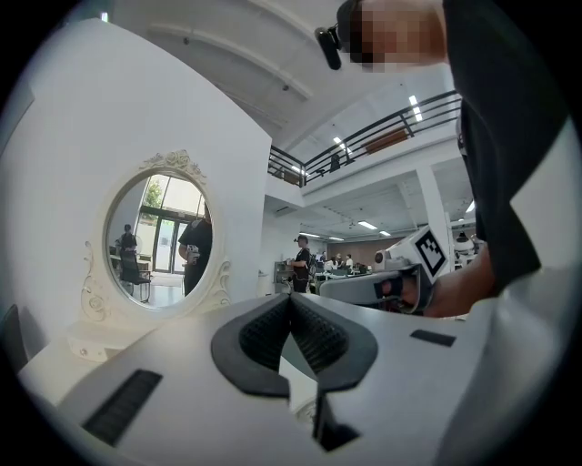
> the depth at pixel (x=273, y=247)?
Approx. 4.11 m.
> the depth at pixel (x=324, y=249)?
Approx. 5.42 m.
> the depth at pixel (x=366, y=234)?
Approx. 4.97 m.
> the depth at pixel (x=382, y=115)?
Approx. 2.25 m.
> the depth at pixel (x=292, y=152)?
Approx. 4.13 m.
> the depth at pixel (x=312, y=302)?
Approx. 0.09 m.
